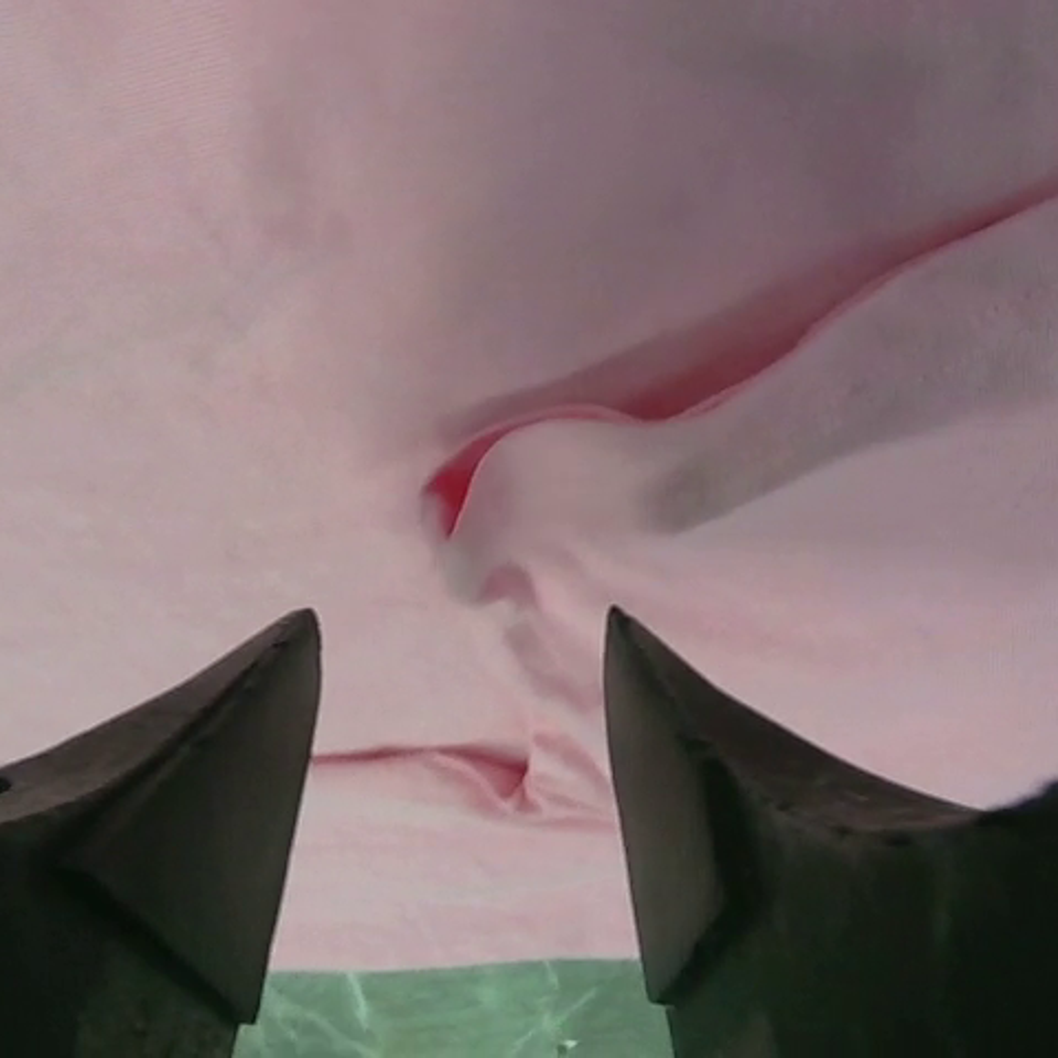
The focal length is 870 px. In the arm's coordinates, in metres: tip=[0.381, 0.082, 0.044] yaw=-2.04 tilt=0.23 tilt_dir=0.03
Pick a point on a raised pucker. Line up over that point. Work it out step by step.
Raised pucker: at (505, 497)
Where the gripper would land: (481, 522)
Gap right in the image: about 0.005 m
Gap up in the image: about 0.007 m
Image right, in the arm's axes = (cos(yaw), sin(yaw)) = (cos(-2.04), sin(-2.04)) = (-0.452, -0.892)
Image up, in the arm's axes = (-sin(yaw), cos(yaw)) = (0.892, -0.452)
Move = gap right * image right + gap up * image up = 0.005 * (-0.452, -0.892) + 0.007 * (0.892, -0.452) = (0.004, -0.008) m
Target = tip + move = (0.381, 0.082) + (0.004, -0.008) = (0.385, 0.074) m
Length of the move = sqrt(0.004^2 + (-0.008)^2) = 0.009 m
Lined up before moving (within 0.02 m)? 0.009 < 0.02, so yes
